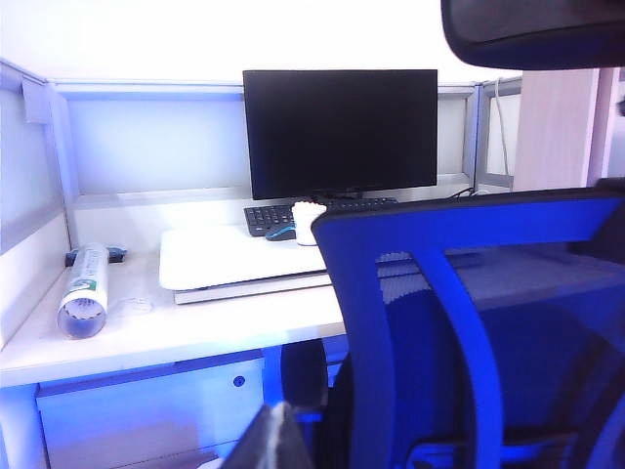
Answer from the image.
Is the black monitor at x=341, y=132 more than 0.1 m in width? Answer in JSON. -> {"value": true}
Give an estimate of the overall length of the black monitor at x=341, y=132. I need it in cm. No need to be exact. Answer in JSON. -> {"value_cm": 52}
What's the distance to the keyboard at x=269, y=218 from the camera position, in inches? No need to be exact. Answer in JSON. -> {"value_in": 48}
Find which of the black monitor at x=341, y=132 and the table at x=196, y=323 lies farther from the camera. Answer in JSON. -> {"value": "black monitor"}
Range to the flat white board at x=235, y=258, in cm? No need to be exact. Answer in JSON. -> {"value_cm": 96}
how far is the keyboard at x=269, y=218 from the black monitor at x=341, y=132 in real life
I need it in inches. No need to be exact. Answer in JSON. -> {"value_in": 12}
